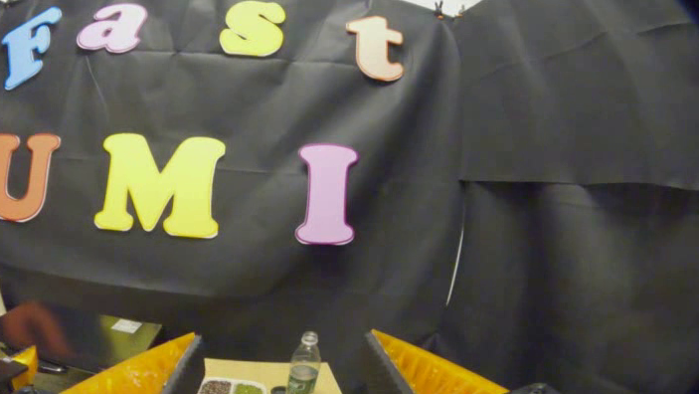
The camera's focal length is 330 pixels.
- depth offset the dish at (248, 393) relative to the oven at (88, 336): 17 centimeters
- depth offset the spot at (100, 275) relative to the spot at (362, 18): -31 centimeters
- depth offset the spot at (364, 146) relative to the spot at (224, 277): 13 centimeters
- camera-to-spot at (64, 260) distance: 58 centimeters
